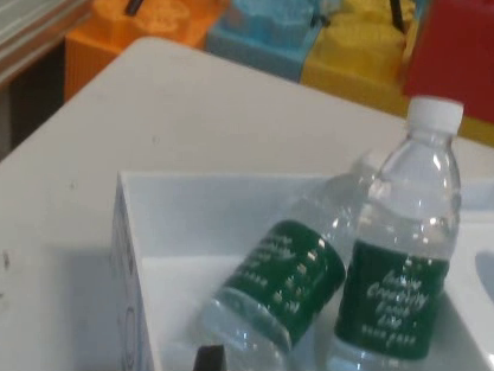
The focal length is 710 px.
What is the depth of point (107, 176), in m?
0.59
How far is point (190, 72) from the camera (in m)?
0.75
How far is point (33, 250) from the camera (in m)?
0.51
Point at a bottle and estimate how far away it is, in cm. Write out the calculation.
Pixel: (408, 224)
Edge pixels: (356, 237), (449, 258)
Size in the image = sqrt((449 - 356)^2 + (258 - 237)^2) = 95 px
Real size: about 5.7 cm
Distance = focal length * real size / size in the image = 710 * 5.7 / 95 = 42.6 cm
